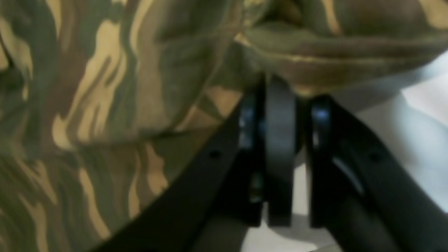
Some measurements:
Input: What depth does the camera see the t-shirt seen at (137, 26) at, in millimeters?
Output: About 137 mm from the camera.
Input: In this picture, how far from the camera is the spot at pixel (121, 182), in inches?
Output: It's about 6.6 in away.
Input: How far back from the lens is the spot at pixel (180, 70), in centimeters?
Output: Somewhere near 13.1 cm.
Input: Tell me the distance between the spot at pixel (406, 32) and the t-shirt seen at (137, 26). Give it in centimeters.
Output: Somewhere around 9.3 cm.
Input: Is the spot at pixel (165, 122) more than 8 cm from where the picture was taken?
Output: Yes
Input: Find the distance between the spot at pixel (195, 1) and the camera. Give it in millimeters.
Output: It's roughly 121 mm from the lens.
